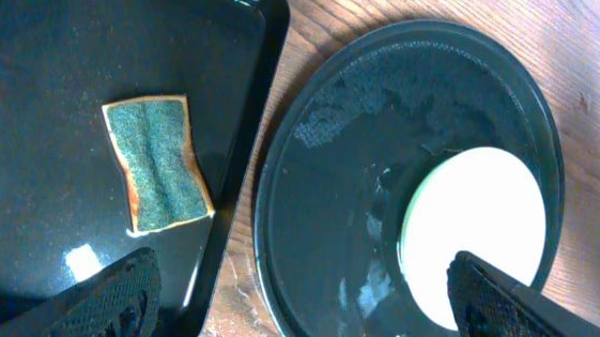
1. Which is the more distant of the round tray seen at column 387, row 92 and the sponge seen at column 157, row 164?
the round tray
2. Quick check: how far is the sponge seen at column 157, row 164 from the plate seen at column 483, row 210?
approximately 32.5cm
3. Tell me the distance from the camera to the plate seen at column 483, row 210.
approximately 36.8cm
